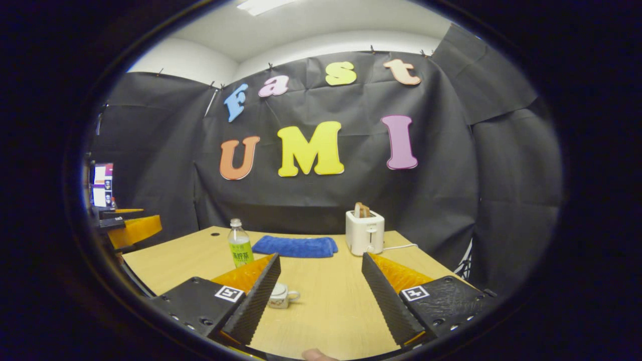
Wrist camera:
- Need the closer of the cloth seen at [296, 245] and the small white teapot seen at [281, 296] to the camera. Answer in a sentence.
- Of the cloth seen at [296, 245] and the small white teapot seen at [281, 296], the one in front from the camera's view is the small white teapot.
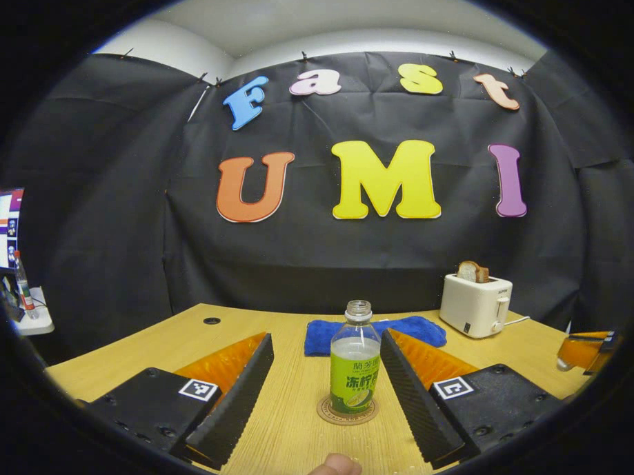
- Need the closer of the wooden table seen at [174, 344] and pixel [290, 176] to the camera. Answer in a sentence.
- Of the wooden table seen at [174, 344] and pixel [290, 176], the one in front from the camera's view is the wooden table seen at [174, 344].
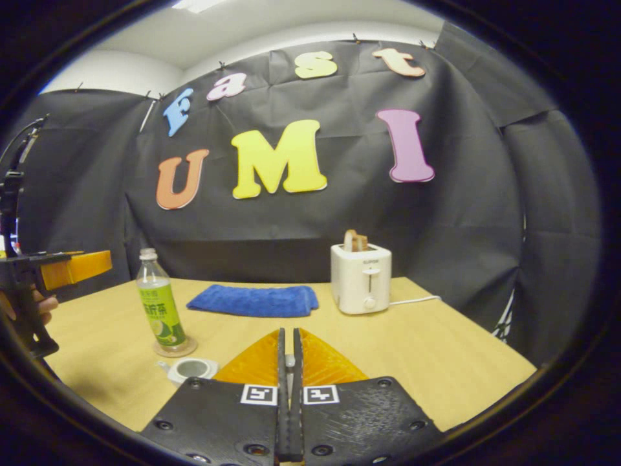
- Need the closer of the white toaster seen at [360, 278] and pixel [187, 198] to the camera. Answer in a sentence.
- Of the white toaster seen at [360, 278] and pixel [187, 198], the one in front from the camera's view is the white toaster seen at [360, 278].
